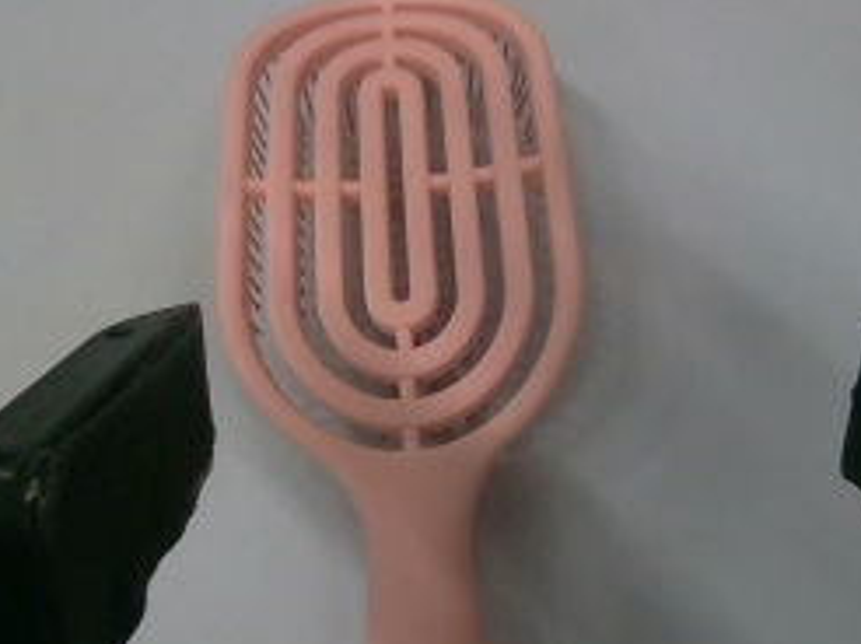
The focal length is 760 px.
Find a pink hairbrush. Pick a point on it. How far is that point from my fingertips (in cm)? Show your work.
Where the fingertips would meet: pixel (510, 348), depth ~ 11.2 cm
Pink hairbrush: pixel (404, 250), depth ~ 16.0 cm
Ahead = object depth - fingertip depth = 16.0 - 11.2 = 4.8 cm
Right of the fingertips ~ -1.8 cm
Down from the fingertips ~ -1.8 cm
Total distance = sqrt(ahead**2 + right**2 + down**2) = sqrt(4.8**2 + (-1.8)**2 + (-1.8)**2) = 5.4 cm
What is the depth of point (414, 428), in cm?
14.8
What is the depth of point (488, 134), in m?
0.167
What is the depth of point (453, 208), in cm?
15.6
